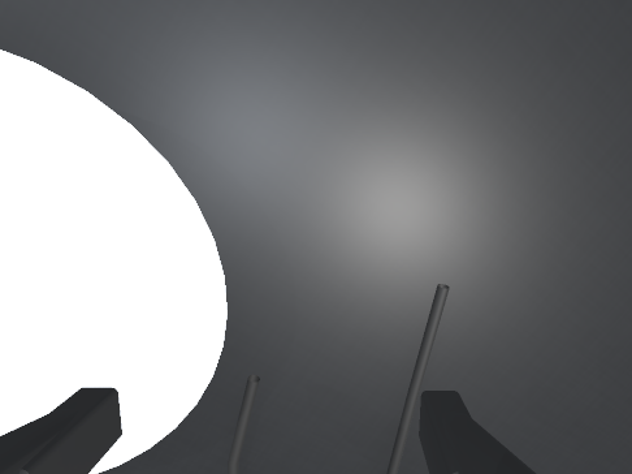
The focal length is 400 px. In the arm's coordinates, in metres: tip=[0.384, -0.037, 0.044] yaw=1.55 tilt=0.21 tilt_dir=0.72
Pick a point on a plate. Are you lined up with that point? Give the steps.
Plate: at (60, 259)
Where the gripper would land: (276, 299)
Error right in the image ≈ -0.070 m
Error up in the image ≈ 0.022 m
Image right, in the arm's axes = (cos(yaw), sin(yaw)) = (cos(1.55), sin(1.55)) = (0.021, 1.000)
Image up, in the arm's axes = (-sin(yaw), cos(yaw)) = (-1.000, 0.021)
Move = error right · image right + error up · image up = -0.070 · (0.021, 1.000) + 0.022 · (-1.000, 0.021) = (-0.023, -0.070) m
Goal = tip + move = (0.384, -0.037) + (-0.023, -0.070) = (0.361, -0.107) m
Length of the move = √((-0.023)² + (-0.070)²) = 0.074 m
Lined up (within 0.02 m)? 0.074 ≥ 0.02, so no
